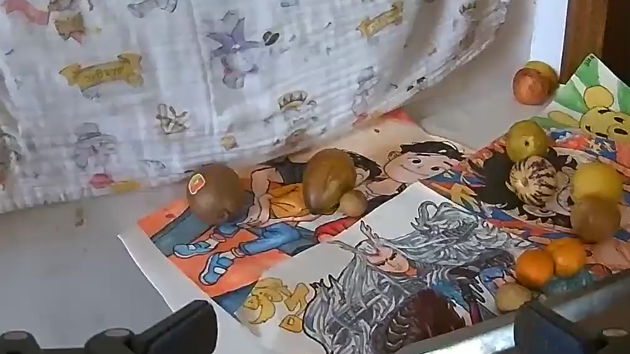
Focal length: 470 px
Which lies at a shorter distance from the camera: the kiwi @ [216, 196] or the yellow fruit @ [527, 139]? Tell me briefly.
The kiwi is in front.
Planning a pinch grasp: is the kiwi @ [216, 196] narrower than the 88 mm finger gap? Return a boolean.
true
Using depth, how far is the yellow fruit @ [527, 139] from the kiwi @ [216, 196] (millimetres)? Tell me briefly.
The distance is about 355 mm.
